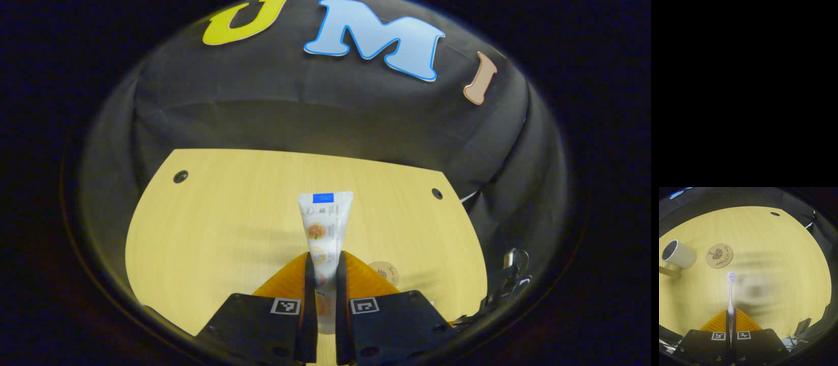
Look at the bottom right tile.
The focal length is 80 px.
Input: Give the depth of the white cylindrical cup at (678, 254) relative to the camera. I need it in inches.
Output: about 6.0 inches
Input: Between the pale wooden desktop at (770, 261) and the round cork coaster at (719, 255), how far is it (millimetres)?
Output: about 155 millimetres
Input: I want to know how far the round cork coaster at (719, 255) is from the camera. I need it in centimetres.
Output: about 23.8 centimetres
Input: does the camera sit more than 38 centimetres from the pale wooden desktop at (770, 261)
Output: no
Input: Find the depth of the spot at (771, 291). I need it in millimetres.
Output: about 216 millimetres
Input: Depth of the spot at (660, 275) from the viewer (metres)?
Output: about 0.219 metres
